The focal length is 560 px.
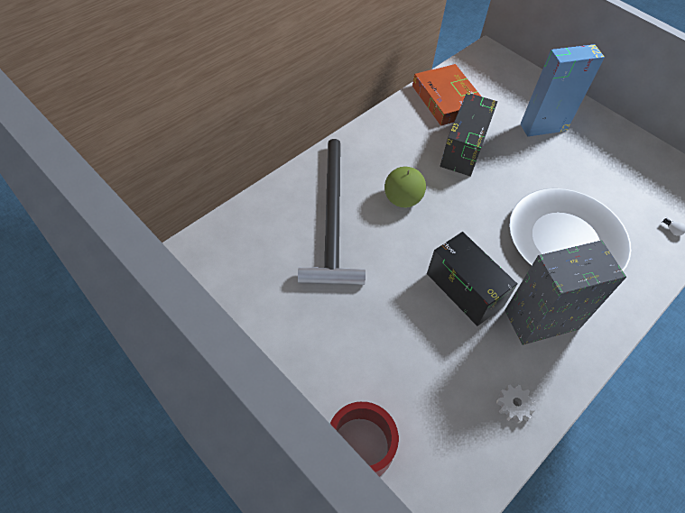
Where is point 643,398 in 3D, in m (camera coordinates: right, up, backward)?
(0.954, -0.453, -1.772)

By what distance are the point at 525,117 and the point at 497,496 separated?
0.731 m

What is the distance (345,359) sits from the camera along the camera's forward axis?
0.852 meters

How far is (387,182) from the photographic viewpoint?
3.236 ft

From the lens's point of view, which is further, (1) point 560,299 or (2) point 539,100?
(2) point 539,100

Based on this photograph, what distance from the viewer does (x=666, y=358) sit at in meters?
1.854

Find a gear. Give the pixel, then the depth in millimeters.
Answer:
(512, 407), 807 millimeters

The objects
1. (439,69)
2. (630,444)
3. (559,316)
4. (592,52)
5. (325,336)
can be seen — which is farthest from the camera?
(630,444)

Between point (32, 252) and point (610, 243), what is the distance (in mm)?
1860

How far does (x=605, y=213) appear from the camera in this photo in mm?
1012

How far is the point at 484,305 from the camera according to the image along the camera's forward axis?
2.766 ft

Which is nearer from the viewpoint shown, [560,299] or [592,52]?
[560,299]

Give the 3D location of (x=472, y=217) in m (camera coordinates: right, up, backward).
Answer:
(0.237, 0.071, -1.014)

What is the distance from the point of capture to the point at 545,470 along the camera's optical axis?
64.53 inches

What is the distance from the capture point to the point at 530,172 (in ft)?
3.549

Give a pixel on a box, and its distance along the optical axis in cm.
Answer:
(467, 133), 102.1 cm

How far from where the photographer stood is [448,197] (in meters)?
1.038

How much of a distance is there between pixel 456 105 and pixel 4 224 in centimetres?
173.3

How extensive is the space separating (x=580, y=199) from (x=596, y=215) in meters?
0.040
